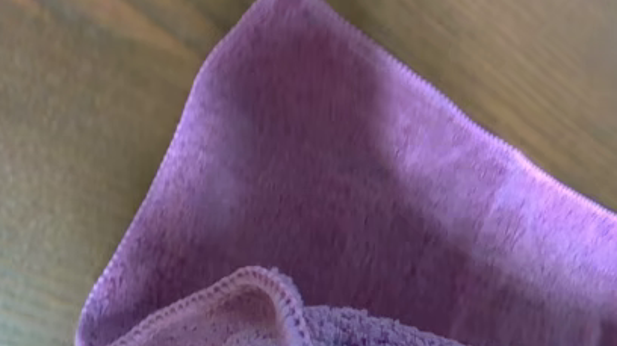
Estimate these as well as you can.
distance from camera to the cloth at (x=424, y=215)? Round it.
22 cm
Compute the depth of the point at (x=455, y=77) in camera coordinates. Round it.
24 cm
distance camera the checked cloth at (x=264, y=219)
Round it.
No checked cloth in this image
